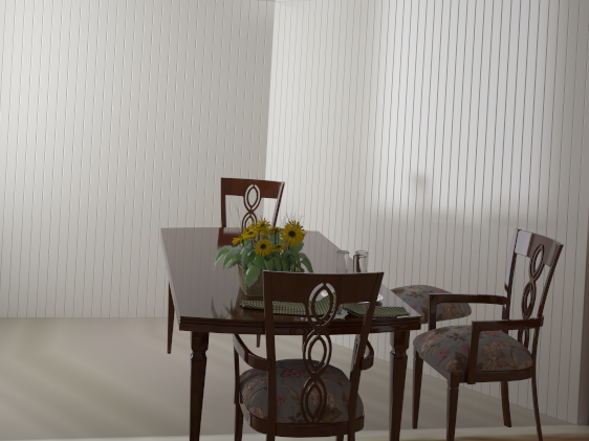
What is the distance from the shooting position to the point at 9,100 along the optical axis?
540 cm

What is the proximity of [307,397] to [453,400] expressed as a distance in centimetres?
75

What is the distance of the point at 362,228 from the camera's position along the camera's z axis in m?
5.16

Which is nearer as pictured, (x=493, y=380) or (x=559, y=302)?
(x=493, y=380)

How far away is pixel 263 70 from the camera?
18.5 ft

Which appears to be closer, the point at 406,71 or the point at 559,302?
the point at 559,302

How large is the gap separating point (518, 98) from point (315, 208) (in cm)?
151

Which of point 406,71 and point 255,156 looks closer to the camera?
point 406,71

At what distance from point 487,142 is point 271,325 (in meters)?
2.24

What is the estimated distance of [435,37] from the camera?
468 centimetres

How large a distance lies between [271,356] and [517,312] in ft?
7.01

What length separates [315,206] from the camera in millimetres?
5416

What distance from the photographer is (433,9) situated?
4.67 metres

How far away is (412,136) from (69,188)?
2076 millimetres

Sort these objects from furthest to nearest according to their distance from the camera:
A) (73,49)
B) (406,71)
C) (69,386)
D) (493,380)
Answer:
(73,49), (406,71), (69,386), (493,380)

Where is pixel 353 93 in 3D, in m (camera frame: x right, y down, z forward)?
(0.33, -0.71, 5.13)

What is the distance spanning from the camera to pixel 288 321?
2.77 m

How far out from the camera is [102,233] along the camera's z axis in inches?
221

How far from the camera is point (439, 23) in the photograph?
4651 mm

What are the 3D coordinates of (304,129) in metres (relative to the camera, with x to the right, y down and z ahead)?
(0.06, -0.54, 5.45)

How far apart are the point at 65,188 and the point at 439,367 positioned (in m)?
3.03

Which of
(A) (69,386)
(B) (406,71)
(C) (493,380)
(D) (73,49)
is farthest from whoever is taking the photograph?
(D) (73,49)

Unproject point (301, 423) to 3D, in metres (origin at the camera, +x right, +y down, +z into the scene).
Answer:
(0.02, 0.56, 2.67)
